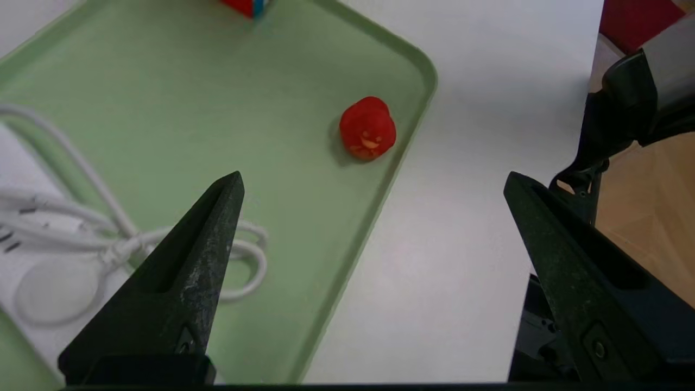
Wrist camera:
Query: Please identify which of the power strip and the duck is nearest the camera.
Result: the power strip
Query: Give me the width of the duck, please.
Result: around 1.7 inches
